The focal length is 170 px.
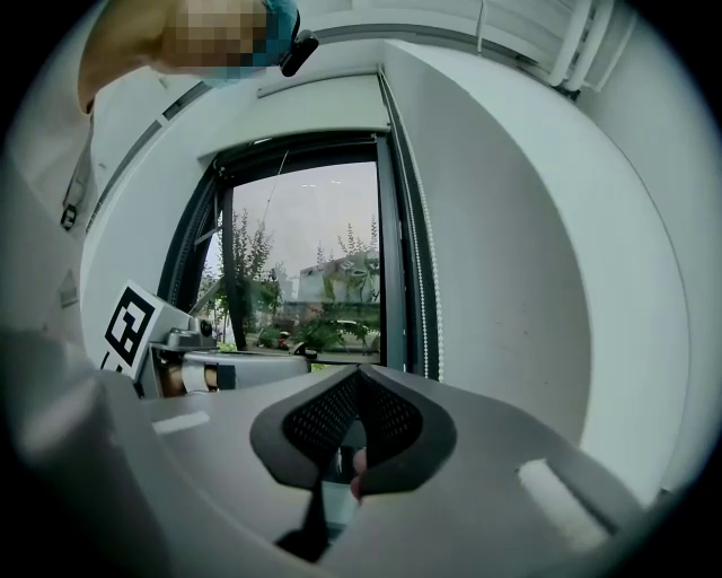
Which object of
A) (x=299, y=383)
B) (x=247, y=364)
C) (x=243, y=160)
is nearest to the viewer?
(x=299, y=383)

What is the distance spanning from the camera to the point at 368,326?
24.41 inches

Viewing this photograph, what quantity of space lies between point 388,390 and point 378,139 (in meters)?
0.596

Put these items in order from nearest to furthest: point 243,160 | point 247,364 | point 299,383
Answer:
point 299,383
point 247,364
point 243,160

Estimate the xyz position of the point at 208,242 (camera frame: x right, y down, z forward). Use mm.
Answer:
(-589, -163, 508)

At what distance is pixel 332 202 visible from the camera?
1.837 ft

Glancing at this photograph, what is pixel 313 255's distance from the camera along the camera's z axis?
1.934 ft

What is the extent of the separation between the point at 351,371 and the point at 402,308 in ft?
0.754

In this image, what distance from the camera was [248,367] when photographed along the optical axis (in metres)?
0.107

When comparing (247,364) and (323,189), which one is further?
(323,189)

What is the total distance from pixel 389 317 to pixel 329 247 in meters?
0.372

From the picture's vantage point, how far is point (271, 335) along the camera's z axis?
639 millimetres

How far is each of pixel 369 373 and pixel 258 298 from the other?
67.0cm

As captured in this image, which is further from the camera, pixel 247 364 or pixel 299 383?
pixel 247 364

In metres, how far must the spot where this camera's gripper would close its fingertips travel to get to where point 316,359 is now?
0.580

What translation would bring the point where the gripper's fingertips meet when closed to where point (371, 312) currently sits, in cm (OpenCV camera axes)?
(3.8, 4.5, 50.4)

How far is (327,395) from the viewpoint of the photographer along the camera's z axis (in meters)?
0.073

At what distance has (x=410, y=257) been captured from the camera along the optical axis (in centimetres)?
30.7

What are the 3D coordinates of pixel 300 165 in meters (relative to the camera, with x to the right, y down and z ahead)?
(-0.225, -0.432, 0.523)

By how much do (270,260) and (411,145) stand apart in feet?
1.938

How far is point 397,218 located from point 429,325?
9.30 inches

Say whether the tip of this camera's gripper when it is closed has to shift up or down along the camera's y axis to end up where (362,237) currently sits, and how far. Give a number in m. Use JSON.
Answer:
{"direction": "up", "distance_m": 0.216}

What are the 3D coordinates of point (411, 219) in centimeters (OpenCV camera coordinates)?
(9.4, -12.7, 31.3)

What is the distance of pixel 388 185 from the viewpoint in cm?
38.0

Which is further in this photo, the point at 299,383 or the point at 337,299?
the point at 337,299

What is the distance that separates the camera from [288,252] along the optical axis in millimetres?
590

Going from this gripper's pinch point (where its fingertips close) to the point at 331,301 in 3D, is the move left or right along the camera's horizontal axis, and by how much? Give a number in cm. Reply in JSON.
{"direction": "left", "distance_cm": 10.9}
